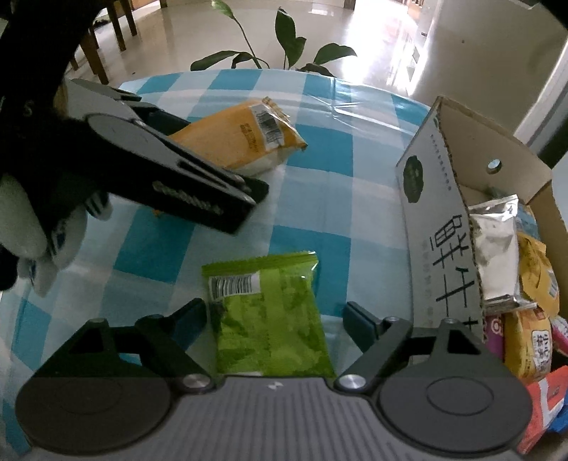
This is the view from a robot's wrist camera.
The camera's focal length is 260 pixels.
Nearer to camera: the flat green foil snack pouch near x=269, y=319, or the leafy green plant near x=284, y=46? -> the flat green foil snack pouch
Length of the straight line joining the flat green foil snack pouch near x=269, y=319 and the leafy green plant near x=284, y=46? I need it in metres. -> About 0.607 metres, straight-line.
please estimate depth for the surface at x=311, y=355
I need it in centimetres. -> Maybe 12.5 centimetres.
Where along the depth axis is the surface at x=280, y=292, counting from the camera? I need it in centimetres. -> Estimated at 13.9 centimetres.
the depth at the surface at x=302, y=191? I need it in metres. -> That's 0.197 metres.
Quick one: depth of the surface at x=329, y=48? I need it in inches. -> Approximately 18.7 inches.
